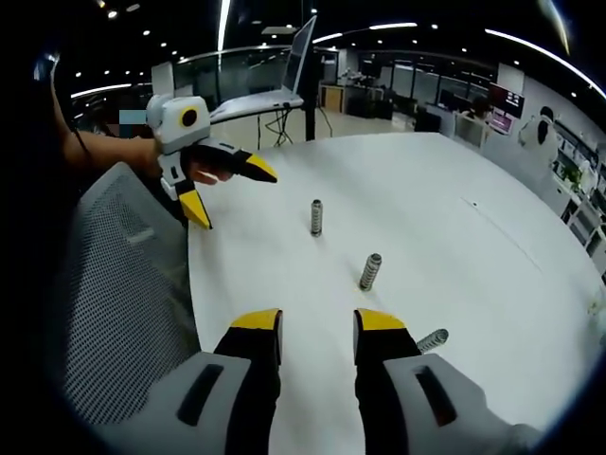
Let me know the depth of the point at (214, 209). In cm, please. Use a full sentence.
The point at (214, 209) sits 36 cm from the camera.
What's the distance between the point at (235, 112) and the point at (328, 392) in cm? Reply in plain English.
Straight-line distance, the point at (235, 112) to the point at (328, 392): 57 cm.
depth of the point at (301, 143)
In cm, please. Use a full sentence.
From where the picture was taken, the point at (301, 143) is about 62 cm away.
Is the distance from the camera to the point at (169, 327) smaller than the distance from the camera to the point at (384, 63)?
Yes.
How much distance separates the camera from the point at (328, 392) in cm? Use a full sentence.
The camera sees the point at (328, 392) at a depth of 14 cm.
